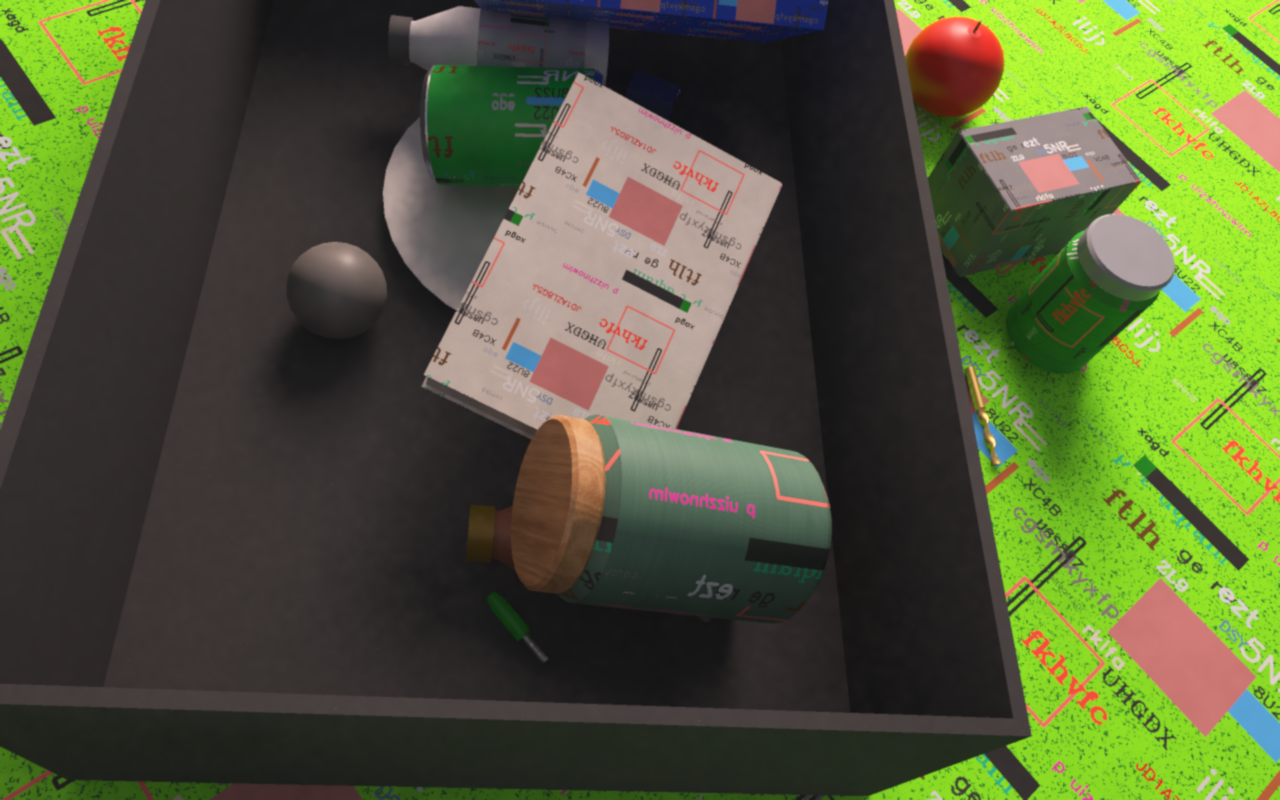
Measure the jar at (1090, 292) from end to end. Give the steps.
Physical span ≈ 11.3 cm
Edges: (1025, 358), (1153, 230)
Span in pixels = √((1153 − 1025)² + (358 − 230)²) = 181 px
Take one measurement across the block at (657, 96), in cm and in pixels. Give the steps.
Physical span ≈ 3.7 cm
Edges: (628, 85), (675, 104)
Span in pixels = √((675 − 628)² + (104 − 85)²) = 51 px
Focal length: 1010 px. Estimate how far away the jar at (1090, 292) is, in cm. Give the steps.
Distance from the camera = focal length × physical span ÷ span in pixels = 1010 × 11.3 ÷ 181 = 63.1 cm
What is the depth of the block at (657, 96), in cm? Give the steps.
Distance from the camera = focal length × physical span ÷ span in pixels = 1010 × 3.7 ÷ 51 = 73.3 cm
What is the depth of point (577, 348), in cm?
52.1
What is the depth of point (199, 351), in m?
0.59
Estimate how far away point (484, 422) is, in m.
0.60
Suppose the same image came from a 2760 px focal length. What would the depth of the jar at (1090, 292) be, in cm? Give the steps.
Distance from the camera = focal length × physical span ÷ span in pixels = 2760 × 11.3 ÷ 181 = 172.3 cm
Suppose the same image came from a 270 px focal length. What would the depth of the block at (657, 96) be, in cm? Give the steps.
Distance from the camera = focal length × physical span ÷ span in pixels = 270 × 3.7 ÷ 51 = 19.6 cm
